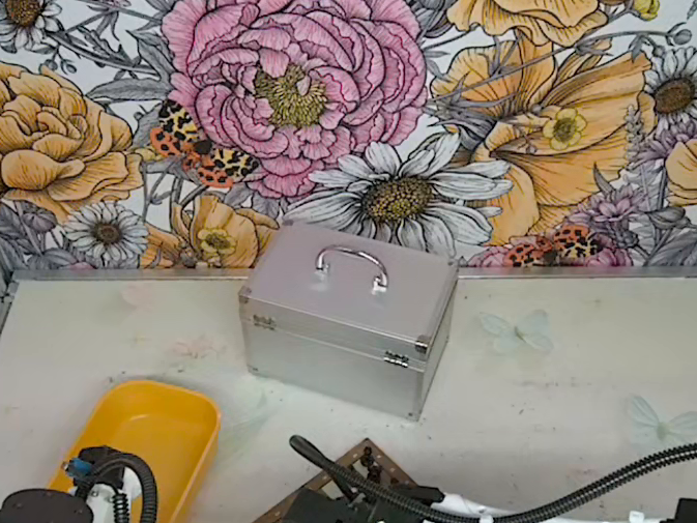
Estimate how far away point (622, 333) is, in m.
1.186
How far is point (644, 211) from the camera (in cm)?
120.9
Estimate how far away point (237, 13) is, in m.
0.971
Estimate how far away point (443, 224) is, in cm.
122.3
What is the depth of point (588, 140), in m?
1.120
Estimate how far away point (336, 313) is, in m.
0.988
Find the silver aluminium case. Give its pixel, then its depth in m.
(320, 310), 0.993 m
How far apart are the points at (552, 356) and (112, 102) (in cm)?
71.4
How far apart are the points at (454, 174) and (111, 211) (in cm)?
52.1
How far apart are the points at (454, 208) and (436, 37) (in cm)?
27.4
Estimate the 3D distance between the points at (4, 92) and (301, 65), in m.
0.397
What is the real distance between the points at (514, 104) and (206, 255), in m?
0.528
